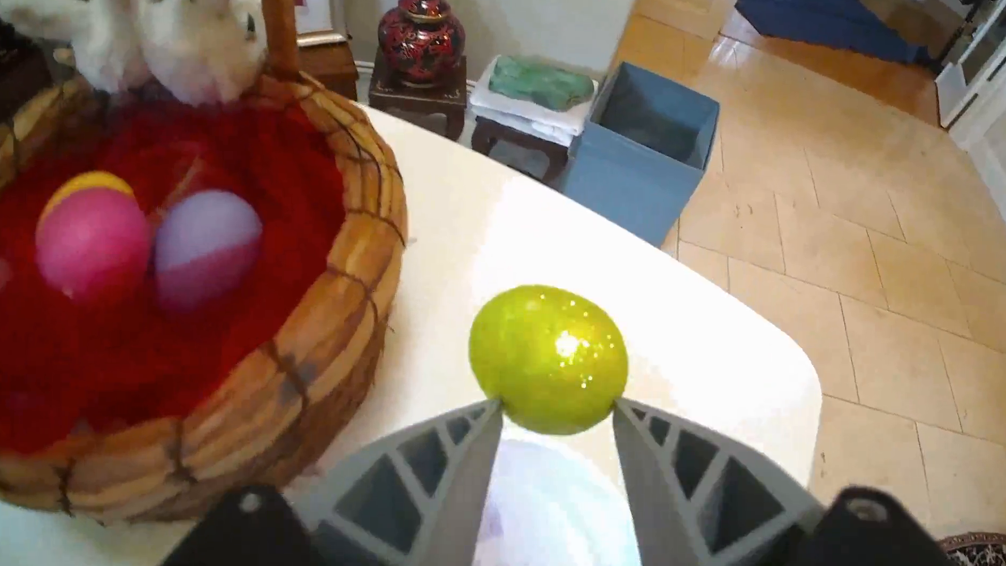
the lilac egg located at (208, 247) width across	4 cm
the blue box located at (645, 155)/the pink egg located at (94, 241) farther from lens	the blue box
nearest pick (the white plush bunny located at (177, 22), the glittery green egg located at (548, 360))	the glittery green egg
width (the glittery green egg located at (548, 360))	4 cm
